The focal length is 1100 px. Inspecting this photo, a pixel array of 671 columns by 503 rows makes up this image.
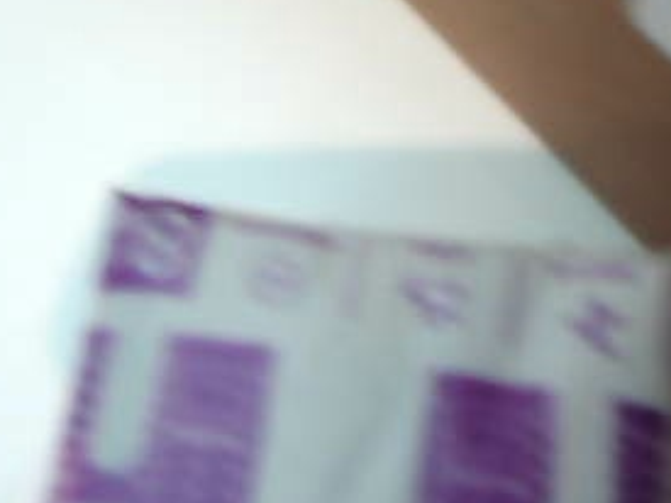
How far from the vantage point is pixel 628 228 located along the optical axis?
121mm

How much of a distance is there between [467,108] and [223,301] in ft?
0.152

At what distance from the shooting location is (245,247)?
0.316 feet

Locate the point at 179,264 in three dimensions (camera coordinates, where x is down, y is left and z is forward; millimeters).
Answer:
(1, 14, 96)

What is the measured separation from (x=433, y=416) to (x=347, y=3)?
0.202ft

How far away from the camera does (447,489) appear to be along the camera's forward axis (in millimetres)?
89

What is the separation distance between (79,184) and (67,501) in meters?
0.047

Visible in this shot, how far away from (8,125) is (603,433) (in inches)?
3.09

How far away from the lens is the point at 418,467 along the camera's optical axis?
0.293 feet

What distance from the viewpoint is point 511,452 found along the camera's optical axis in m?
0.090

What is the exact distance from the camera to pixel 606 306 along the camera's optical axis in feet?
0.310

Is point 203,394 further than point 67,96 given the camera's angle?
No

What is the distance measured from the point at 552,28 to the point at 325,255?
31mm

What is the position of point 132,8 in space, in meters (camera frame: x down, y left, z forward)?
(-0.030, 0.025, 0.136)

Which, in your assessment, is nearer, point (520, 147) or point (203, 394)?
point (203, 394)

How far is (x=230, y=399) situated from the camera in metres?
0.092

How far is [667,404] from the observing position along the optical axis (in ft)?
0.307

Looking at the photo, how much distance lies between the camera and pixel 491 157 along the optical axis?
126mm

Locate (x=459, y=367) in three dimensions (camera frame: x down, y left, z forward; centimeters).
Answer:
(0.9, -1.0, 9.2)
